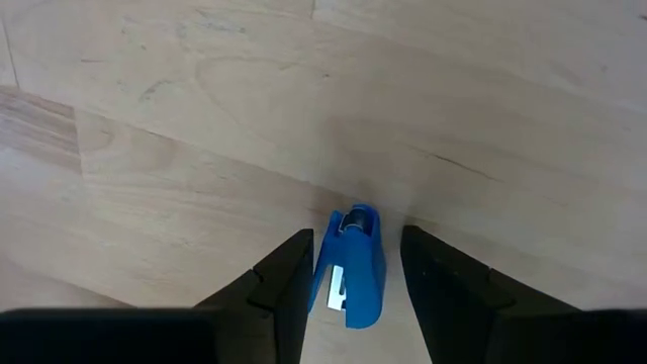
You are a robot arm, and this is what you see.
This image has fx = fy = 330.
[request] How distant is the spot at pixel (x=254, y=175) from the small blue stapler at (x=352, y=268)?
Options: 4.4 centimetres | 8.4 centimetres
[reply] 4.4 centimetres
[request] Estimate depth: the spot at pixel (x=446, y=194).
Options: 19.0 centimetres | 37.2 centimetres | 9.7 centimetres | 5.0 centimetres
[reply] 9.7 centimetres
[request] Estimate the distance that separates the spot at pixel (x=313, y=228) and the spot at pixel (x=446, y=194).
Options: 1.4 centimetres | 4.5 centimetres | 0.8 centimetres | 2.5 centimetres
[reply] 4.5 centimetres
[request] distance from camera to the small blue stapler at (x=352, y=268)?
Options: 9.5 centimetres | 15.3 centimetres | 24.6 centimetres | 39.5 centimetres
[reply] 9.5 centimetres
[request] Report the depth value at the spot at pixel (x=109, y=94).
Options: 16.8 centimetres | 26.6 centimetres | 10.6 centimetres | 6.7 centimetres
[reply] 10.6 centimetres
